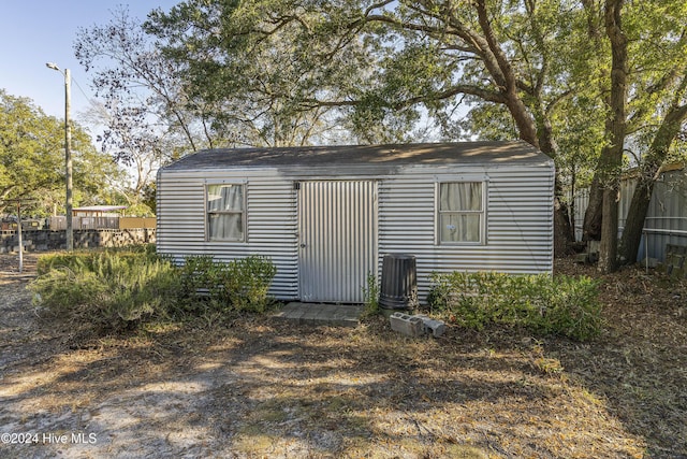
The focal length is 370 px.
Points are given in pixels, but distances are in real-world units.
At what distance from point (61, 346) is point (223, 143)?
1198 cm

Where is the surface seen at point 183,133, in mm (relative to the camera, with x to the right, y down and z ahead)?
(-7400, -4405, 16875)

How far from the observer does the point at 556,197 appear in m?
10.7

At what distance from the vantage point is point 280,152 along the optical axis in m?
7.42

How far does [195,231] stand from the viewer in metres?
6.55

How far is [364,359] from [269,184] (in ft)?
11.4

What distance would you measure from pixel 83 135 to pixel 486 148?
73.6 feet

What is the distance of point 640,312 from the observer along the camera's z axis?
5699 millimetres

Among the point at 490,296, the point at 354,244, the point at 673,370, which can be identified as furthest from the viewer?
the point at 354,244

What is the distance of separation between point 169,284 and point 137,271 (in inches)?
16.9

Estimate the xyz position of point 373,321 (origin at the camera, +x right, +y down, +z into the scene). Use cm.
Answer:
(41, 129, 513)

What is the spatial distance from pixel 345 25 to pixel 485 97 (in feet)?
14.0

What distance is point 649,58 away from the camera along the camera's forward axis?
23.0 feet

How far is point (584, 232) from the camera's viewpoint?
10.7 meters

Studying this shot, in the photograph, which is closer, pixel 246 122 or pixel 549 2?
pixel 549 2

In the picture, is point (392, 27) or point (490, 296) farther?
point (392, 27)

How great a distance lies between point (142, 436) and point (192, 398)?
589mm

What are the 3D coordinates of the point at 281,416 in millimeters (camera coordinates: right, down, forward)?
(-483, 1460, 2861)

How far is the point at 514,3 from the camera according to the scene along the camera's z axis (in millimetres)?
8664

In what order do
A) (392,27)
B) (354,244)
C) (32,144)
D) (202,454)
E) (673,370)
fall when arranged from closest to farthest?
(202,454) < (673,370) < (354,244) < (392,27) < (32,144)

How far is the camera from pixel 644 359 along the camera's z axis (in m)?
3.93

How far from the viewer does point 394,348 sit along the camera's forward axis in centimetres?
421
